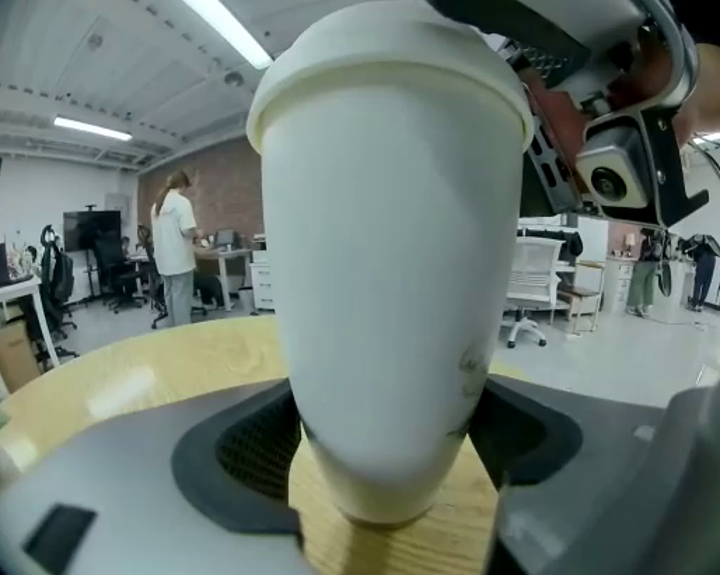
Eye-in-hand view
Question: At what distance from the camera does the surface at (224, 122) appear in meters?
Answer: Approx. 2.66 m.

Question: Depth reading at the surface at (226, 307) in meters?
Answer: Approx. 2.60 m.

Question: State how much farther from the camera the surface at (222, 333) is than the surface at (322, 360). Answer in meters.
Answer: Approx. 0.21 m.

Question: Is the surface at (394, 307) nearer the camera than the surface at (202, 183) is?
Answer: Yes.

